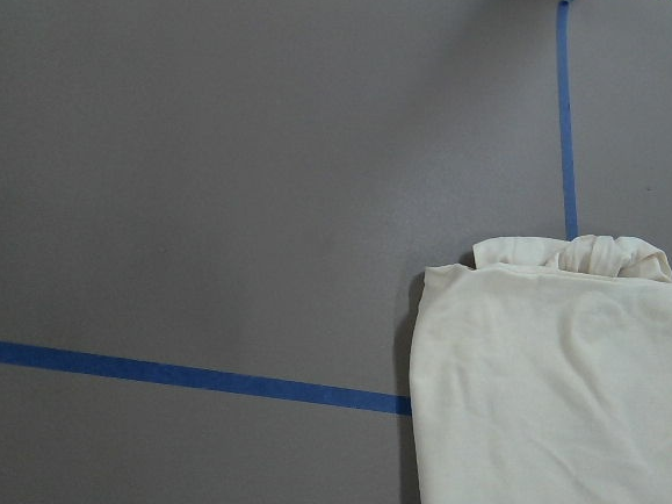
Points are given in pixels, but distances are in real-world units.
the point at <411, 99>–the point at <254, 174> distance: 12.7 cm
the point at <618, 339>–the point at <315, 289> distance: 19.4 cm
the point at <170, 283>–the point at <657, 304> distance: 30.7 cm
